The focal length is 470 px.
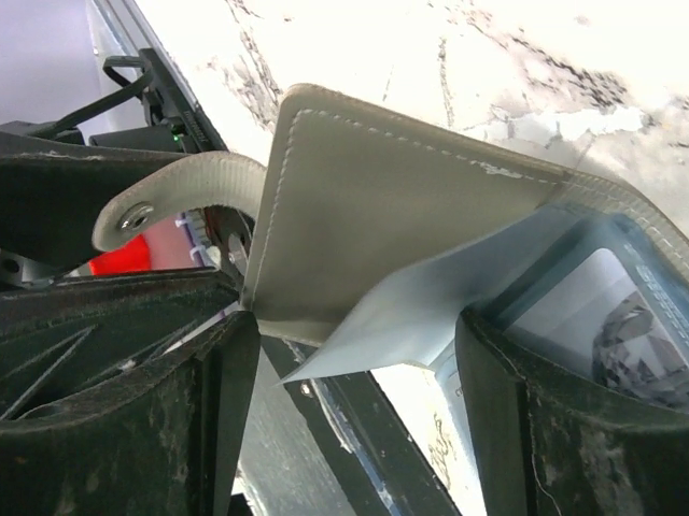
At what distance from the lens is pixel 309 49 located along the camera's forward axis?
18.7 cm

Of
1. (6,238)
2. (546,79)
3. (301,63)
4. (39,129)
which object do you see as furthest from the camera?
(39,129)

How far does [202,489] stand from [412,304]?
68 millimetres

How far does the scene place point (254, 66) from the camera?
23.2 cm

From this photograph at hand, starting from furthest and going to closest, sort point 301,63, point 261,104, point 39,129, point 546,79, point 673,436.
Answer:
point 39,129 → point 261,104 → point 301,63 → point 546,79 → point 673,436

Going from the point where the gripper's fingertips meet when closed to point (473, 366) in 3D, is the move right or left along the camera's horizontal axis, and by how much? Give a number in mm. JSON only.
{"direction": "right", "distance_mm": 30}

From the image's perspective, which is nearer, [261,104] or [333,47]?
[333,47]

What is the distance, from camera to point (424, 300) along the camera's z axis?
0.128 metres

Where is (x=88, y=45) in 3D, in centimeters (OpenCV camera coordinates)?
(-29.0, -24.2, 54.5)

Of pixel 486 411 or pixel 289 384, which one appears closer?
pixel 486 411

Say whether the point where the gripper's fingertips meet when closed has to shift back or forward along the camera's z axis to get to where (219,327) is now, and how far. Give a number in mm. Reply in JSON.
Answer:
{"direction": "back", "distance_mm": 22}

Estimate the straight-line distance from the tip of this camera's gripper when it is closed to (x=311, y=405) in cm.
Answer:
18.2

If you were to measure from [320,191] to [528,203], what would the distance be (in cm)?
4.5

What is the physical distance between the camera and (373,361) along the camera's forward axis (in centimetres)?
15.6

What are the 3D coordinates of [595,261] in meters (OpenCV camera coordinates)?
(0.058, 0.001, 0.104)

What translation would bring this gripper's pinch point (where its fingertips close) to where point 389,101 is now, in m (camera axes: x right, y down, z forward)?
(0.011, -0.072, 0.007)

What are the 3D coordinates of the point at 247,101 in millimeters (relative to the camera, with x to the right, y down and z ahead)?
(-52, -84, 253)

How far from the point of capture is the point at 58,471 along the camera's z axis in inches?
2.27

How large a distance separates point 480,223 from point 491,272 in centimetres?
2.0

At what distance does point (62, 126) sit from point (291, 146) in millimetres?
272

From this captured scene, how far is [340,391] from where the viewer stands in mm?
272

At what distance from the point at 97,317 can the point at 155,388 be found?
0.045 metres

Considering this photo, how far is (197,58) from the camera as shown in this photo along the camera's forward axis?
296 mm

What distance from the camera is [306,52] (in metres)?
0.189

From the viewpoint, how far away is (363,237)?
0.111 metres

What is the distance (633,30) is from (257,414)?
0.444 meters

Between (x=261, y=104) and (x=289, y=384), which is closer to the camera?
(x=261, y=104)
